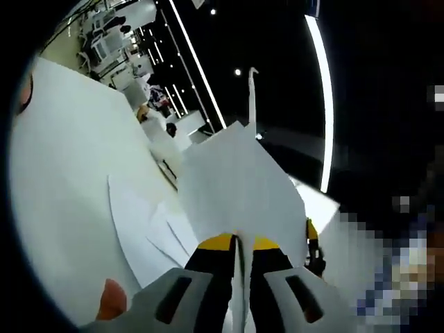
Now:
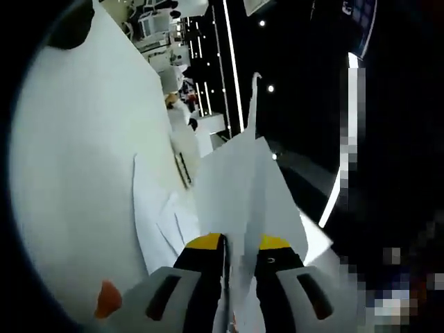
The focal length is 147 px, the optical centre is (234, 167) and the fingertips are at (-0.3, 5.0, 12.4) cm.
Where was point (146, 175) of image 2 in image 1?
[125, 193]
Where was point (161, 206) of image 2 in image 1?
[149, 218]
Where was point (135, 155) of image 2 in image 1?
[108, 178]
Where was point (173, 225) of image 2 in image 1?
[168, 234]
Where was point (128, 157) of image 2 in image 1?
[103, 182]
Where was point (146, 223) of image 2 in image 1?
[132, 239]
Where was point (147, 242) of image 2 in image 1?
[137, 257]
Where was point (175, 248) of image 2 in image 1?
[172, 256]
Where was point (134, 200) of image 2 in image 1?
[114, 220]
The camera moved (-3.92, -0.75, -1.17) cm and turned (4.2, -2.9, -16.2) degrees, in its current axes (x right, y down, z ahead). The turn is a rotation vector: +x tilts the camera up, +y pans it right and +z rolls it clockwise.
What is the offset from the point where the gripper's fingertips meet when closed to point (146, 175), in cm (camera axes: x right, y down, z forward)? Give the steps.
In image 1: (125, 193)
Lens distortion: too large to triangulate
Depth by eye ≈ 23.2 cm
Right of the camera ≈ -16.2 cm
Down from the camera ≈ 1.4 cm
Offset = (right, down, depth) - fingertips = (-16.2, 1.4, 23.2) - (-0.3, 5.0, 12.4) = (-15.9, -3.6, 10.8) cm
If I closed now, would that point be between the fingertips? no
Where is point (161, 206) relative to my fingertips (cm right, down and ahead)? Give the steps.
In image 1: (149, 218)
Lens distortion: too large to triangulate
Depth by eye ≈ 26.9 cm
Right of the camera ≈ -15.0 cm
Down from the camera ≈ 8.0 cm
Offset = (right, down, depth) - fingertips = (-15.0, 8.0, 26.9) - (-0.3, 5.0, 12.4) = (-14.7, 3.0, 14.5) cm
If I closed now, would that point be between the fingertips? no
